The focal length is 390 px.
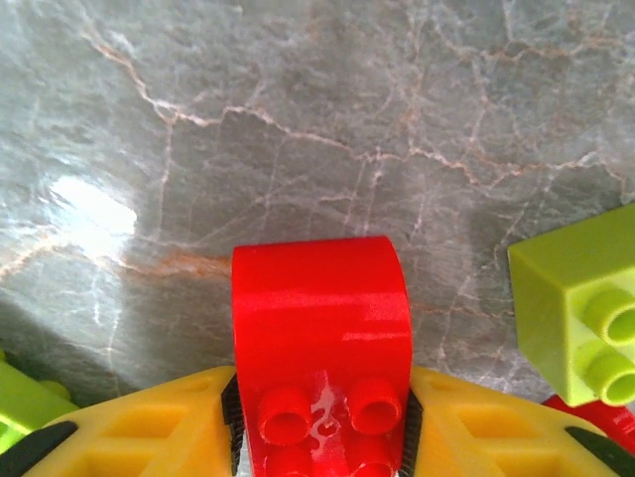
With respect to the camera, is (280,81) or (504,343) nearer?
(280,81)

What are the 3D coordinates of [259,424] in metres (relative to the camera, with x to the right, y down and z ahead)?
(-0.010, 0.034, 0.072)

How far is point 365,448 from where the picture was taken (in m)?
0.080

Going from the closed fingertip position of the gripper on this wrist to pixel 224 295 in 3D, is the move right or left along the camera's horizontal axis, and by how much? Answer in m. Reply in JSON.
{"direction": "left", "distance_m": 0.020}

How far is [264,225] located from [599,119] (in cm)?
6.9

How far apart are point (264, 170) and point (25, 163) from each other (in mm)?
41

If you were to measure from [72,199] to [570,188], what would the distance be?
0.099 meters

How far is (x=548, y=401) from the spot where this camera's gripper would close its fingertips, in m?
0.066

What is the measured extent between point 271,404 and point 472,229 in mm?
54

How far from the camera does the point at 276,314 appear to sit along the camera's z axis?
0.072 m

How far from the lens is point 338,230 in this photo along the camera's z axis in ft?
0.260

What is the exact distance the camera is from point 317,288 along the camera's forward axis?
0.074 meters

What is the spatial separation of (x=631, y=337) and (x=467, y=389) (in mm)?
30

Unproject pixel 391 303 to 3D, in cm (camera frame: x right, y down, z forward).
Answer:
(1.5, 1.2, 7.4)

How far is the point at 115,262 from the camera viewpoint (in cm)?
7.7

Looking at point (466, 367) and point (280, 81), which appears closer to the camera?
point (280, 81)

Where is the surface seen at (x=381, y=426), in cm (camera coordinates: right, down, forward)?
(1.4, 3.7, 7.7)

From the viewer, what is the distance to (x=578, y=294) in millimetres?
70

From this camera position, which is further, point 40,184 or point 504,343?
point 504,343

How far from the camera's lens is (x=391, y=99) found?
70 millimetres

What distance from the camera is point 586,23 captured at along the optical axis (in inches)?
2.70

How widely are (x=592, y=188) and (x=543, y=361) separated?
3.9 cm

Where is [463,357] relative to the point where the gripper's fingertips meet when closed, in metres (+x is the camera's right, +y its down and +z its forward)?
(0.037, -0.005, 0.004)

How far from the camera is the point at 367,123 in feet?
0.234
